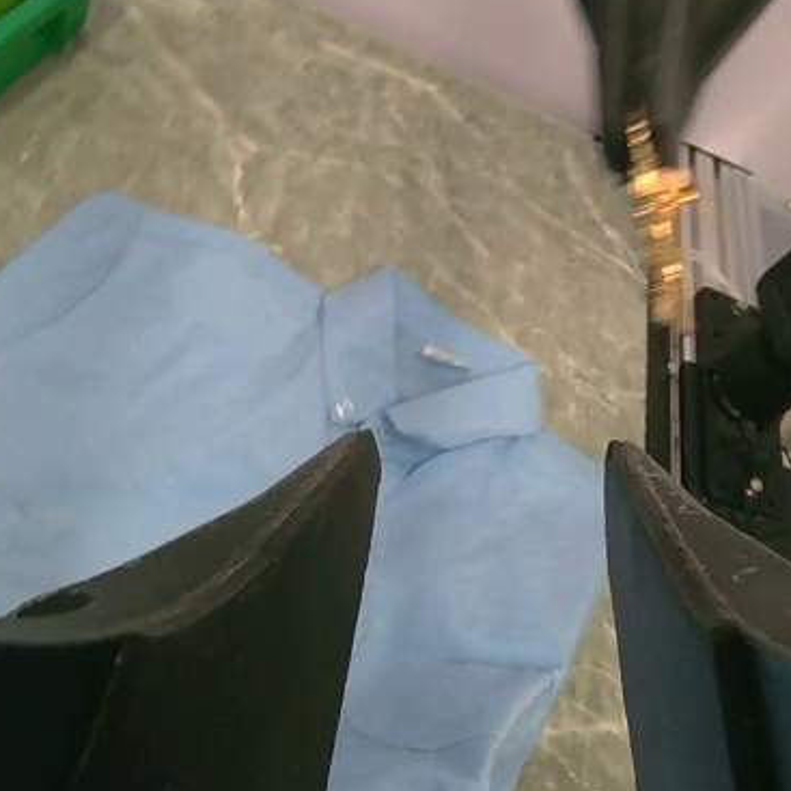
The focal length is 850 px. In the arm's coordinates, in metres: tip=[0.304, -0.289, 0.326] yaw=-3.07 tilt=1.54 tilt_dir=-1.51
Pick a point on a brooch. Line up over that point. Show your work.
Brooch: at (658, 220)
Spot straight below the gripper: (237, 774)
Error right in the picture ~ 0.015 m
Error up in the picture ~ 0.030 m
Picture right, in the arm's axes = (cos(yaw), sin(yaw)) = (cos(-3.07), sin(-3.07)) = (-0.997, -0.072)
Picture up, in the arm's axes = (-sin(yaw), cos(yaw)) = (0.072, -0.997)
Move = error right * picture right + error up * picture up = 0.015 * (-0.997, -0.072) + 0.030 * (0.072, -0.997) = (-0.013, -0.031) m
New position = tip + move = (0.304, -0.289) + (-0.013, -0.031) = (0.291, -0.320) m
Distance to move = sqrt((-0.013)**2 + (-0.031)**2) = 0.034 m
Lined up already (within 0.02 m)? 0.034 >= 0.02, so no
